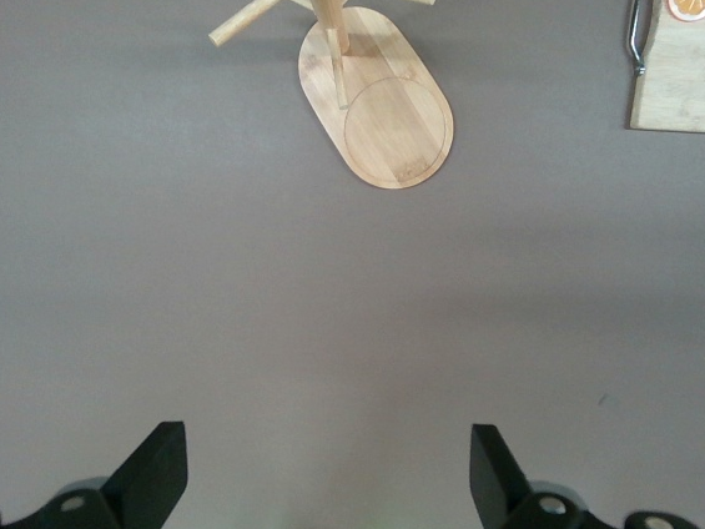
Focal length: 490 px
distance camera to point (x=558, y=515) = 10 centimetres
point (x=176, y=177) depth (from camera) = 60 centimetres
estimated depth of point (x=228, y=26) = 32 centimetres
distance from camera to point (x=537, y=398) = 64 centimetres
d(point (x=228, y=26), point (x=225, y=451)) = 56 centimetres
measured depth of point (x=580, y=426) = 65 centimetres
